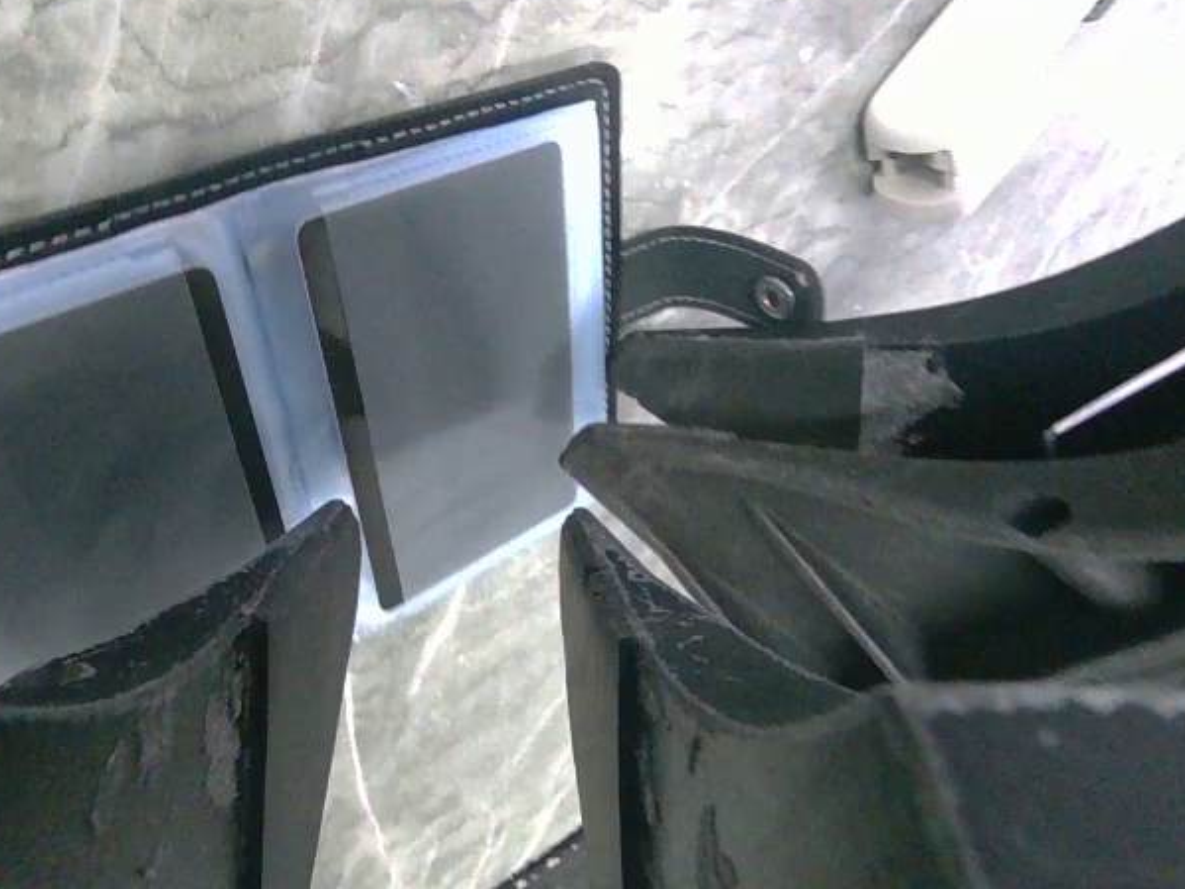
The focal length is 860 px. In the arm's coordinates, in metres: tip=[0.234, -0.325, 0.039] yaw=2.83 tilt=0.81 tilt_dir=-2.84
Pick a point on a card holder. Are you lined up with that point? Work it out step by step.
Card holder: pixel (2, 432)
Where the gripper would land if it went straight down: (387, 471)
Offset right in the picture ~ -0.060 m
Offset up in the picture ~ 0.027 m
Picture right, in the arm's axes = (cos(yaw), sin(yaw)) = (cos(2.83), sin(2.83)) = (-0.952, 0.307)
Picture up, in the arm's axes = (-sin(yaw), cos(yaw)) = (-0.307, -0.952)
Move = offset right * picture right + offset up * picture up = -0.060 * (-0.952, 0.307) + 0.027 * (-0.307, -0.952) = (0.049, -0.044) m
Goal = tip + move = (0.234, -0.325) + (0.049, -0.044) = (0.283, -0.369) m
Length of the move = sqrt(0.049**2 + (-0.044)**2) = 0.066 m
Lined up (within 0.02 m)? 0.066 >= 0.02, so no
